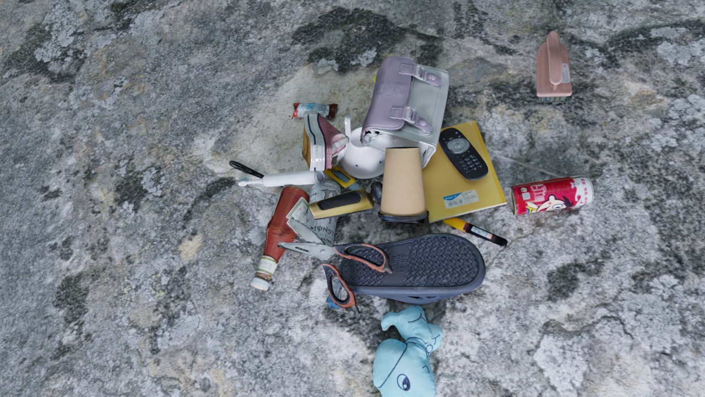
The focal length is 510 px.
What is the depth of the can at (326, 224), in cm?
96.9
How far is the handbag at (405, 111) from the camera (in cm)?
98.7
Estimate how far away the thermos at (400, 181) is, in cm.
91.1
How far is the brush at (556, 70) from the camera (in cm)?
100.5
